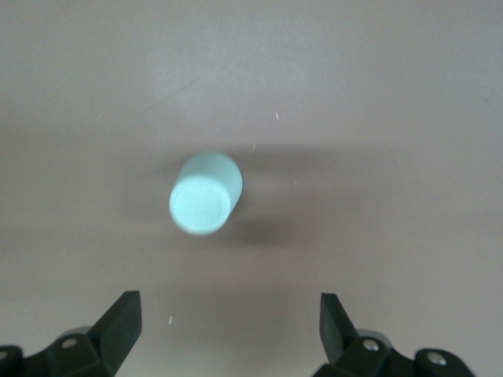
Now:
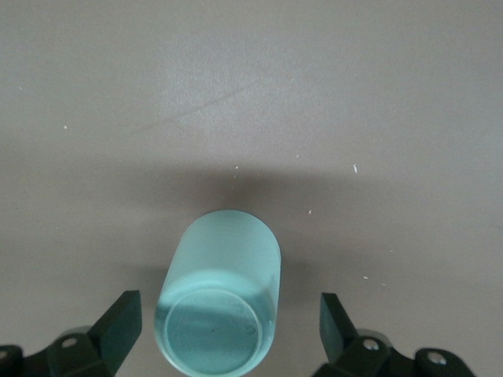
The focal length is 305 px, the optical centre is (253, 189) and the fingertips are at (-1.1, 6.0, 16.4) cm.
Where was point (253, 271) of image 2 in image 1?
[225, 179]
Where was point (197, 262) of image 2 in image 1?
[191, 171]
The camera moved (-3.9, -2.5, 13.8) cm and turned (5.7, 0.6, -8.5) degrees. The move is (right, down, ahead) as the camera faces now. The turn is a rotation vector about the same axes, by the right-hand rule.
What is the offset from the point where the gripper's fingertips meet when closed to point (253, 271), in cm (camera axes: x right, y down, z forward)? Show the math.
Match in image 1: (225, 179)
Lens distortion: small
With the camera's turn undone = (225, 179) rotated by (-5.7, -0.6, 8.5) degrees = (221, 205)
Parallax in y = 205 - 271 = -66 px
Pixels from centre = 205 - 189 = 16 px
Depth = (focal length · move down - pixels from centre · move ahead) / parallax = (305 · (-2.5) - 16 · 13.8) / (-66) = (-762.5 - 220.8) / (-66) = -983.3 / (-66) = 14.9 cm
Right of the camera = (x - centre x) · depth / focal length = (253 - 253) · 14.9 / 305 = 0.0 cm
Down from the camera = (y - centre y) · depth / focal length = (271 - 189) · 14.9 / 305 = 4.0 cm
Offset = (right, down, depth) - fingertips = (0.0, 4.0, 14.9) - (-1.1, 6.0, 16.4) = (1.1, -2.0, -1.5) cm
Between the fingers? no
